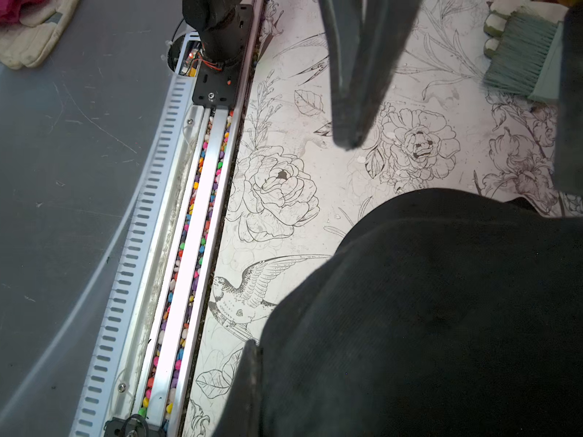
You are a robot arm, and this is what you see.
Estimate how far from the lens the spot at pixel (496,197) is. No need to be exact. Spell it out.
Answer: three hundred fifty-eight millimetres
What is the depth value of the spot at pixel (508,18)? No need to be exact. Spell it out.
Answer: four hundred twelve millimetres
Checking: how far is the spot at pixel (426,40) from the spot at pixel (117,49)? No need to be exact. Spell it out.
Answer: five hundred thirty-nine millimetres
